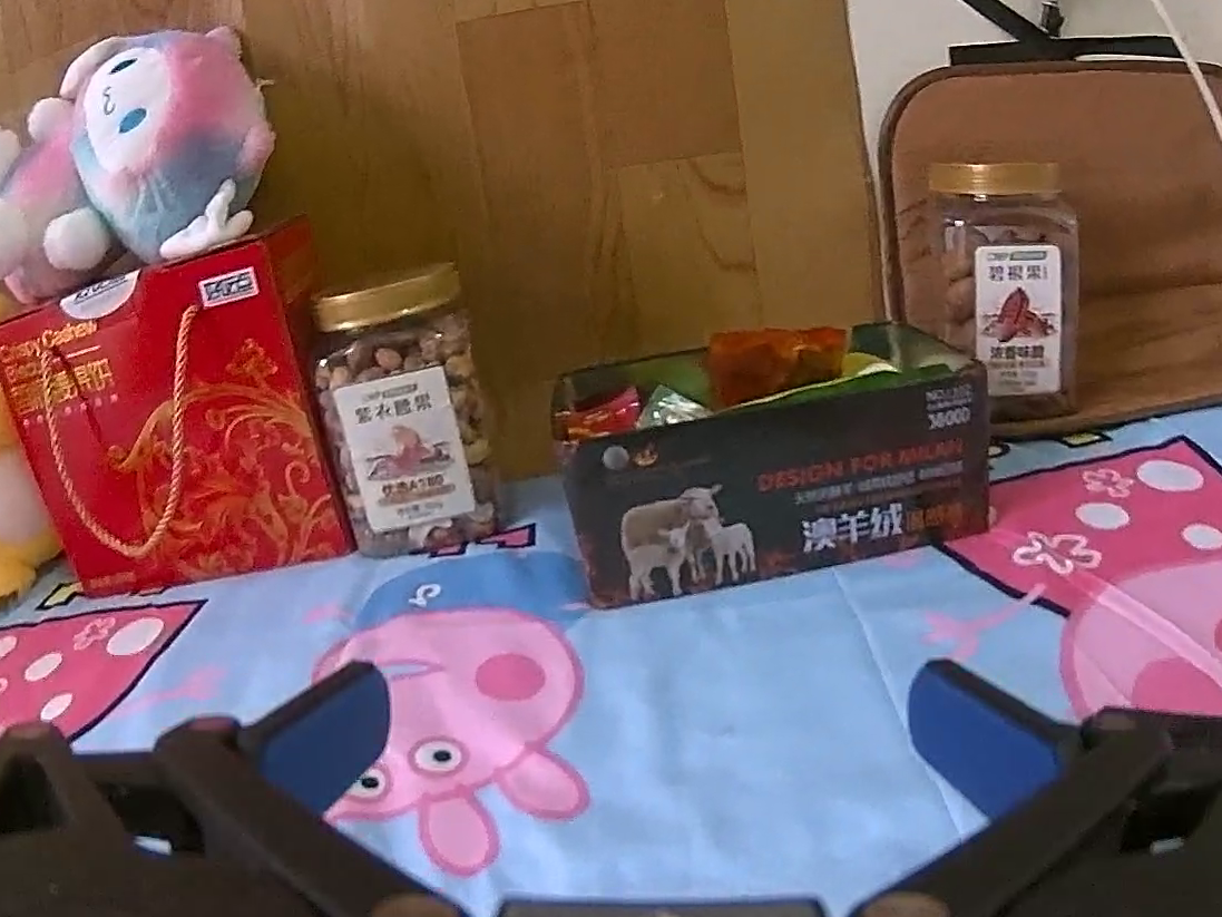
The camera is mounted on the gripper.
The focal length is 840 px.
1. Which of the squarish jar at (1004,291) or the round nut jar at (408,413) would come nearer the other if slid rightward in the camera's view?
the round nut jar
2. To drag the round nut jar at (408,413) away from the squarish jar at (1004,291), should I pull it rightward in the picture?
no
